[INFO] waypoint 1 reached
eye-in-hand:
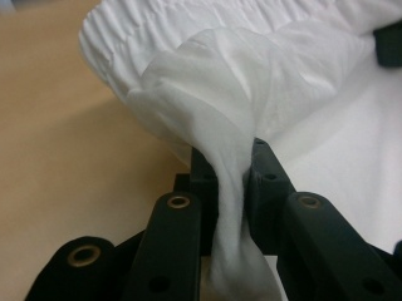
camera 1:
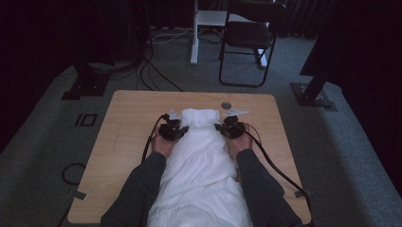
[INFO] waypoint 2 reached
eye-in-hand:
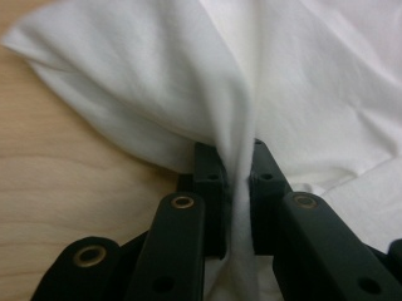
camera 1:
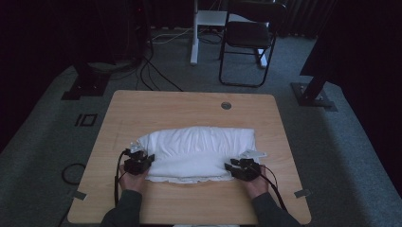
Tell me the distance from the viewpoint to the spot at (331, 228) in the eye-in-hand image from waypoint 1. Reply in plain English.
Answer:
The depth of the spot at (331, 228) in the eye-in-hand image from waypoint 1 is 2.4 inches.
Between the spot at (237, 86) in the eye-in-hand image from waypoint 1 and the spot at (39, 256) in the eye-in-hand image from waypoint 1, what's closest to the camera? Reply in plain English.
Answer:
Measured from the camera, the closer of the spot at (237, 86) in the eye-in-hand image from waypoint 1 and the spot at (39, 256) in the eye-in-hand image from waypoint 1 is the spot at (237, 86) in the eye-in-hand image from waypoint 1.
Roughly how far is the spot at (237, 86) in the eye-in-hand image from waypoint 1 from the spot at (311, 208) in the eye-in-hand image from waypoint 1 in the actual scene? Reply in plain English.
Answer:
The spot at (237, 86) in the eye-in-hand image from waypoint 1 and the spot at (311, 208) in the eye-in-hand image from waypoint 1 are 2.1 inches apart.
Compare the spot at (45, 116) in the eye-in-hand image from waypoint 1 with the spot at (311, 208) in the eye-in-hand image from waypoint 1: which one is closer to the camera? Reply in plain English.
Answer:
The spot at (45, 116) in the eye-in-hand image from waypoint 1 and the spot at (311, 208) in the eye-in-hand image from waypoint 1 differ in depth, and the closer of them is the spot at (311, 208) in the eye-in-hand image from waypoint 1.
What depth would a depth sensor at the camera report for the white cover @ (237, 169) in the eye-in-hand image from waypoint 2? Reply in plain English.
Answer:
The distance between the lens and the white cover @ (237, 169) in the eye-in-hand image from waypoint 2 is 3.4 inches.
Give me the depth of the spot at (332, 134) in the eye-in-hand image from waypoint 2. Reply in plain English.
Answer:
The estimated depth of the spot at (332, 134) in the eye-in-hand image from waypoint 2 from the camera is 4.6 inches.
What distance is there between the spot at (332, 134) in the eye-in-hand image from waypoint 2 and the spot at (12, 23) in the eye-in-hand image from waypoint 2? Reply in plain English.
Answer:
Measured in 3D, the distance from the spot at (332, 134) in the eye-in-hand image from waypoint 2 to the spot at (12, 23) in the eye-in-hand image from waypoint 2 is 6.4 inches.
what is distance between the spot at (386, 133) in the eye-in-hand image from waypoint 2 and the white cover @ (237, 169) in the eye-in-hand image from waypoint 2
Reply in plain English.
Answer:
The real-world distance between the spot at (386, 133) in the eye-in-hand image from waypoint 2 and the white cover @ (237, 169) in the eye-in-hand image from waypoint 2 is approximately 3.4 inches.
